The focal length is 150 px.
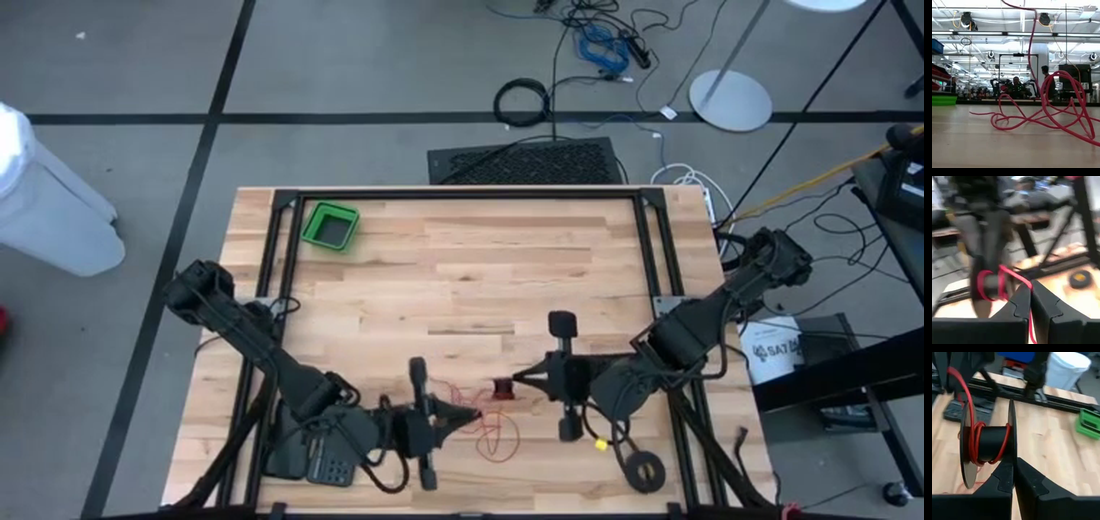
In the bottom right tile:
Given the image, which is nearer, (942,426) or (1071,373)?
(942,426)

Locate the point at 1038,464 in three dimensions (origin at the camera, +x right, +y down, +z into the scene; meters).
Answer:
(0.069, 0.089, 0.483)

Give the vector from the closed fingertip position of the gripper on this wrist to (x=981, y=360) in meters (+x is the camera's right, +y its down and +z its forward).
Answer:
(-0.038, -0.105, 0.059)

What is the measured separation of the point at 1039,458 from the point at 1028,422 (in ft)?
0.532

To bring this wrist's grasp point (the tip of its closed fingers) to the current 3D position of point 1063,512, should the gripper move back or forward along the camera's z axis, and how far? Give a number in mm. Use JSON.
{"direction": "back", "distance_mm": 66}

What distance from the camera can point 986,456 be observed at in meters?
0.122

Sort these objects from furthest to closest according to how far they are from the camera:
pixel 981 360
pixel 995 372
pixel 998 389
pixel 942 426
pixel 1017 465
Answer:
pixel 995 372 → pixel 998 389 → pixel 942 426 → pixel 981 360 → pixel 1017 465

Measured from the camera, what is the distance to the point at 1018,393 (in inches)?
26.72

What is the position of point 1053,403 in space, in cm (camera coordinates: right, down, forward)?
(16.7, -14.8, 70.3)

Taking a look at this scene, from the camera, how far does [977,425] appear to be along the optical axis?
4.94 inches

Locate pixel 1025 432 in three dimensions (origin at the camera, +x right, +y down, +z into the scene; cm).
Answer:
(3.1, -1.3, 55.4)

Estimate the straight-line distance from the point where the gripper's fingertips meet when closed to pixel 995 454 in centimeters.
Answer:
2.0

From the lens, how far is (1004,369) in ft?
6.885

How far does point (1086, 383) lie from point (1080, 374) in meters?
1.323

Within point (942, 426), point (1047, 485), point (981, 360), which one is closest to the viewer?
point (1047, 485)

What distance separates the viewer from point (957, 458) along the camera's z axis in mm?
411

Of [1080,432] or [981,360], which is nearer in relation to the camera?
[981,360]

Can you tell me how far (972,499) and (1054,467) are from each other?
0.486 metres

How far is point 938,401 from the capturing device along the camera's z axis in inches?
20.62

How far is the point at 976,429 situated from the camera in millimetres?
123

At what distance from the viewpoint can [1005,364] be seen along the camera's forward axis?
2.042 m

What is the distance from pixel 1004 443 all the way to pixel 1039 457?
400mm

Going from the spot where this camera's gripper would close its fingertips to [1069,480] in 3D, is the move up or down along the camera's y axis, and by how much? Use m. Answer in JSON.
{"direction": "down", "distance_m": 0.116}

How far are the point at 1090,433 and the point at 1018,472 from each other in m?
0.619

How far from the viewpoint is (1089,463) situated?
0.552 metres

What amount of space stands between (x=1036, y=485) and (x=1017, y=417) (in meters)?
0.535

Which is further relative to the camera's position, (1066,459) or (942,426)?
(1066,459)
